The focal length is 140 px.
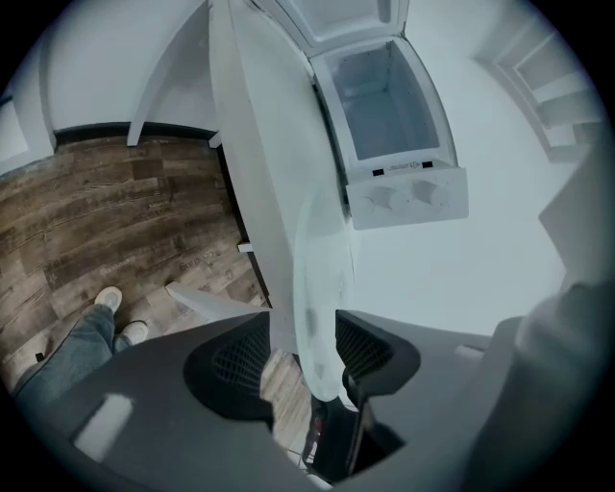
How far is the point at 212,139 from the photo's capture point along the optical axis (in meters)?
0.720

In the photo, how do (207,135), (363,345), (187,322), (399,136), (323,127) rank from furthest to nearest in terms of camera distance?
(207,135), (187,322), (323,127), (399,136), (363,345)

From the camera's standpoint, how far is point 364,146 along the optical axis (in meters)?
0.251

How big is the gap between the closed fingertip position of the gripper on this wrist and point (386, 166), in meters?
0.296

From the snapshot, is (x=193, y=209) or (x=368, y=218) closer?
(x=368, y=218)

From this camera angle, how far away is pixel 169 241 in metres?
0.550

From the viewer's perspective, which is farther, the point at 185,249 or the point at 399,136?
the point at 185,249

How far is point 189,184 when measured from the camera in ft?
2.095

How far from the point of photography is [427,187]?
0.664 ft

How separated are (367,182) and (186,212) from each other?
0.830 m

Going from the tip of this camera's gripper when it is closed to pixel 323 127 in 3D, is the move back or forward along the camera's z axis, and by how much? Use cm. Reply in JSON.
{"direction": "forward", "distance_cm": 14.9}

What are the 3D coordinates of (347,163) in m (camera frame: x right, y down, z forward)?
(0.090, -0.171, 0.278)

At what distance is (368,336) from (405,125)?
35.6 centimetres

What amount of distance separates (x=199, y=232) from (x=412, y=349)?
903 millimetres

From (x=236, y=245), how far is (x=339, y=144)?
86.3 centimetres

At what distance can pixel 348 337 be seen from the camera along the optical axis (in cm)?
7.7

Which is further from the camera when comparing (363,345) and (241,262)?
(241,262)

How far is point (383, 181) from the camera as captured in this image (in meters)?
0.231

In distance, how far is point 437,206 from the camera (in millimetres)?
205

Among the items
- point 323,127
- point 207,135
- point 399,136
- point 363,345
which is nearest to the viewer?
point 363,345

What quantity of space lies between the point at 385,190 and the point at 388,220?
57 mm

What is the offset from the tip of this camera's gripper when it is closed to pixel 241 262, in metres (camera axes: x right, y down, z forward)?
(-0.436, 0.072, 0.828)

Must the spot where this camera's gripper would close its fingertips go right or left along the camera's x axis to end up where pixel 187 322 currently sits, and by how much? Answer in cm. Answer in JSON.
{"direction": "left", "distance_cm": 62.4}

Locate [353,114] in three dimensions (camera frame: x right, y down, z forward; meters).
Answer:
(0.101, -0.270, 0.234)

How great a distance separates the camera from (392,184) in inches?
8.91

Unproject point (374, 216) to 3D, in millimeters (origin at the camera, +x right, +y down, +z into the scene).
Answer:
(135, -54, 262)

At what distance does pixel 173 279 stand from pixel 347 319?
82.0 centimetres
